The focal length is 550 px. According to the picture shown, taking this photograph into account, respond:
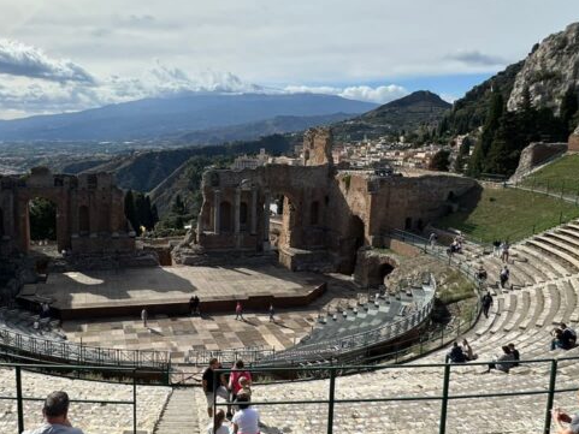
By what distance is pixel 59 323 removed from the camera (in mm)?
23639

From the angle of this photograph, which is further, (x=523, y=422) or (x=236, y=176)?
(x=236, y=176)

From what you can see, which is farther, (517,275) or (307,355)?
(517,275)

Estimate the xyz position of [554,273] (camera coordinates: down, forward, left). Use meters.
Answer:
(2.44, 25.73, -10.74)

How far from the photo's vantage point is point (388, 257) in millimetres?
33557

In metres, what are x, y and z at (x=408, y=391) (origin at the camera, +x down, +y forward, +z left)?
(4.07, 13.50, -2.61)

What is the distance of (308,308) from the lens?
29514mm

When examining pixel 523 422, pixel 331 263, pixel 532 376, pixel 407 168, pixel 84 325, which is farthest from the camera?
pixel 407 168

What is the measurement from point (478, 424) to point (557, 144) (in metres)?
38.0

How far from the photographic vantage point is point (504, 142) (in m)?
54.1

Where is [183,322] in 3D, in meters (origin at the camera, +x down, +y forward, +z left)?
(4.97, 25.23, 5.06)

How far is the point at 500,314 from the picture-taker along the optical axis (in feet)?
74.8

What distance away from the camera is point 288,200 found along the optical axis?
39.0 meters

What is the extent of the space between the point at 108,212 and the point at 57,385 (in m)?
21.4

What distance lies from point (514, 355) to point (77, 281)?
2195cm

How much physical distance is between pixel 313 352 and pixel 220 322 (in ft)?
25.7

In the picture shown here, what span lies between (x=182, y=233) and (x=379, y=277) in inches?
762

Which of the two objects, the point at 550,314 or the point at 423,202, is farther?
the point at 423,202

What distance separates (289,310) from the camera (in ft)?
94.7

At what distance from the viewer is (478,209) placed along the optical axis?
3701cm

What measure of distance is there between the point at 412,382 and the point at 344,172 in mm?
24484

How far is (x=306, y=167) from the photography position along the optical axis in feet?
126

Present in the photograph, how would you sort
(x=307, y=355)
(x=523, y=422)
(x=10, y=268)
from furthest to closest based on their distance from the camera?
(x=10, y=268), (x=307, y=355), (x=523, y=422)
